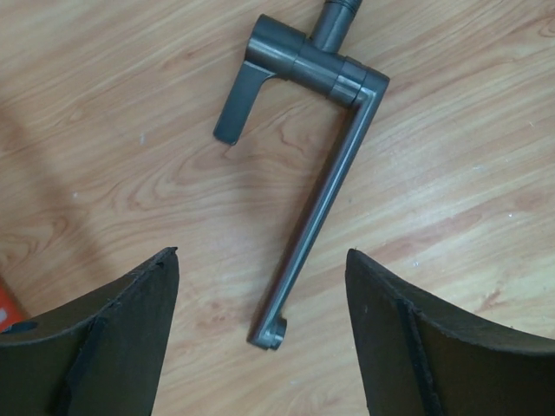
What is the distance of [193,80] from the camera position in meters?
0.24

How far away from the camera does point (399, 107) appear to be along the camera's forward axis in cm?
24.1

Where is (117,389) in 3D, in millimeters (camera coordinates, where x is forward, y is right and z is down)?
(83, -36, 41)

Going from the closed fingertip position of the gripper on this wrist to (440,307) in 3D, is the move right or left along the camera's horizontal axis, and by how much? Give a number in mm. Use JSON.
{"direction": "right", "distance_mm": 46}

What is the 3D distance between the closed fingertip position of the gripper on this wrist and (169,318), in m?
0.04

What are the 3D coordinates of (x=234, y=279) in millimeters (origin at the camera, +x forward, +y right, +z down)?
(269, -31, 52)

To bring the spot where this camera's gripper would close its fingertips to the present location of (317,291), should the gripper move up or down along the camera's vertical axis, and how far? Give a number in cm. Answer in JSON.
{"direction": "down", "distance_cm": 4.1}

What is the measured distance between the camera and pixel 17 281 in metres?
0.28

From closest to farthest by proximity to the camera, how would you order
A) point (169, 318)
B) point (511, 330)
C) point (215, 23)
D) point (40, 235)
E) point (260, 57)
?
point (511, 330) → point (169, 318) → point (260, 57) → point (215, 23) → point (40, 235)

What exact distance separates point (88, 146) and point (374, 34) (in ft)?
0.66

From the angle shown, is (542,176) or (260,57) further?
(542,176)

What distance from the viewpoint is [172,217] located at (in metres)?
0.26

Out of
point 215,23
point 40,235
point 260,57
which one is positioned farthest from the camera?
point 40,235

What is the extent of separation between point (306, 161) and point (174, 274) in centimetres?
13.9

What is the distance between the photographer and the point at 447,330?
7.5 centimetres

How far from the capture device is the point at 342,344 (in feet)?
0.91

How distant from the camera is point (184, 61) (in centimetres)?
24.0

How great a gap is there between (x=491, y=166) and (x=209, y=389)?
25.9 centimetres

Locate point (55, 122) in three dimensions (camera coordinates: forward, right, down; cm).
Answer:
(25.1, -15.3, -5.9)

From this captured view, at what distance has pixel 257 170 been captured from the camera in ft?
0.83

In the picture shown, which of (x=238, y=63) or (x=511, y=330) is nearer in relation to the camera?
(x=511, y=330)

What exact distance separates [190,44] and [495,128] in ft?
0.66

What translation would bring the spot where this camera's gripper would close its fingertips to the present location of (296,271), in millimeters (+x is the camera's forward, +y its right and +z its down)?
(92, 18, 22)

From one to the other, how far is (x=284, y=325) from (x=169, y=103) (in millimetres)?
168

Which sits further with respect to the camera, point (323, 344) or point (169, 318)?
point (323, 344)

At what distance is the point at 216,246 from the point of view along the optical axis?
0.26 meters

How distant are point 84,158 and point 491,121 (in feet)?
0.89
